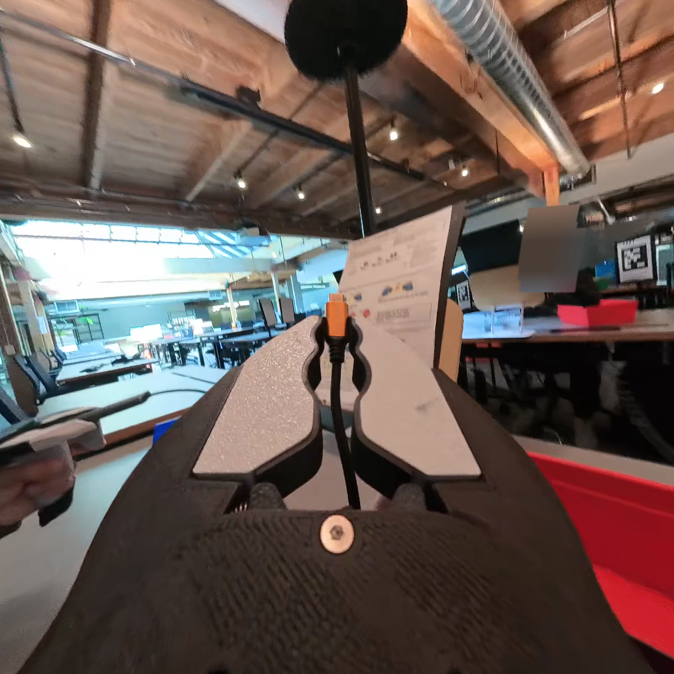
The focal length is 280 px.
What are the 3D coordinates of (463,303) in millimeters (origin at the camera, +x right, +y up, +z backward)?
(1254, 337, -2810)

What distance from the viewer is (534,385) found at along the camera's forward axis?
2003 millimetres

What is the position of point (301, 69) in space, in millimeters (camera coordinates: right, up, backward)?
(-133, 986, -1043)

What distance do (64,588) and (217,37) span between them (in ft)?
12.024

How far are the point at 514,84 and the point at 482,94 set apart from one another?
0.420m

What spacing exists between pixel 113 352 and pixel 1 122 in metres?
3.128

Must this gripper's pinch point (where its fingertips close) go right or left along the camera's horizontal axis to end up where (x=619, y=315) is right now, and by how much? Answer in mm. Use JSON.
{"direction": "right", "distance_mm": 1367}

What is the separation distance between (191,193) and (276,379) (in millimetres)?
5671

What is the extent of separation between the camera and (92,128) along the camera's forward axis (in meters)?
3.099

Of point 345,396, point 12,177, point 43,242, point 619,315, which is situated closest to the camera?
point 345,396

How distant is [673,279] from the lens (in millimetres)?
2190

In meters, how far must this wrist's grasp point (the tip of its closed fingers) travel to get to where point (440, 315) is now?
0.404

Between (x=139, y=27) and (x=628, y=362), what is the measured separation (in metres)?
4.004

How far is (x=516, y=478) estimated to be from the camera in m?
0.063

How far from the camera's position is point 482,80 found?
2.626 meters

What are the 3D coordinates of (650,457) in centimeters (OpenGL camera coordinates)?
(158.4, -60.7, -142.8)

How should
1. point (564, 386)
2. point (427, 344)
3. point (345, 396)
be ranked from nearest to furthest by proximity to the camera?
point (427, 344)
point (345, 396)
point (564, 386)

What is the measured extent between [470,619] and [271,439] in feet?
0.161

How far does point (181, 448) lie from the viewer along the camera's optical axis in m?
0.069

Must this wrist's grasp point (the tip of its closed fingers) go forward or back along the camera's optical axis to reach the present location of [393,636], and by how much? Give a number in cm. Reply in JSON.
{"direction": "back", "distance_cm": 10.5}

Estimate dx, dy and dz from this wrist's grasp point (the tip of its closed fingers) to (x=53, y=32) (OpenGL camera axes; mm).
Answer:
(-1820, 1942, -1668)

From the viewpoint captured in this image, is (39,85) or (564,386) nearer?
(564,386)

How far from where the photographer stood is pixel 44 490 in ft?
1.103

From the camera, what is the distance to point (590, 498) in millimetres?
288

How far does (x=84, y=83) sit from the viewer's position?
8.836 feet

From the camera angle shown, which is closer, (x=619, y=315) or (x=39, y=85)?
(x=619, y=315)

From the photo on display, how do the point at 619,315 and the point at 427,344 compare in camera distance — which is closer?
the point at 427,344
